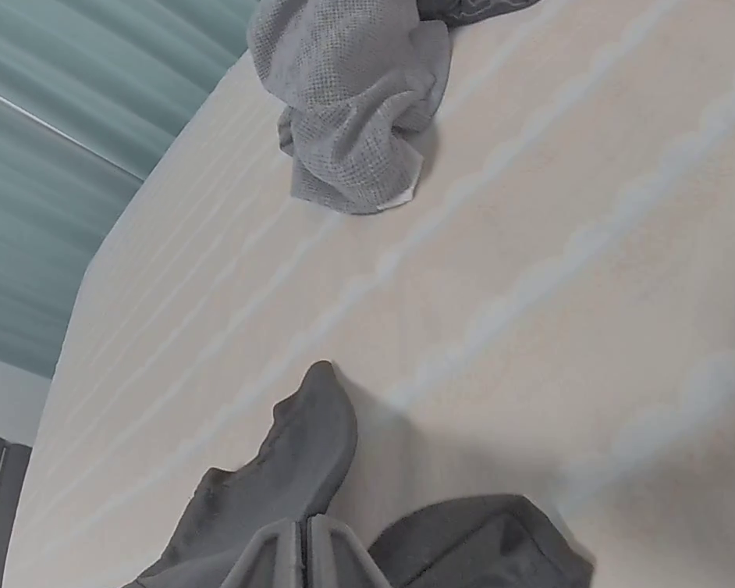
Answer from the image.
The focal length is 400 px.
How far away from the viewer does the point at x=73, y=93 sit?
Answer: 1.12m
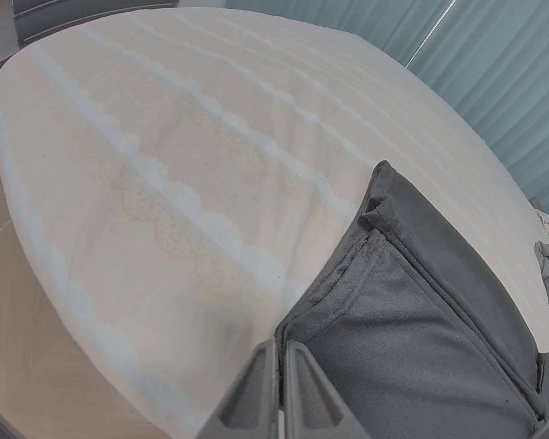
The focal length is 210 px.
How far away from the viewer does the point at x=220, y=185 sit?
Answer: 0.13m
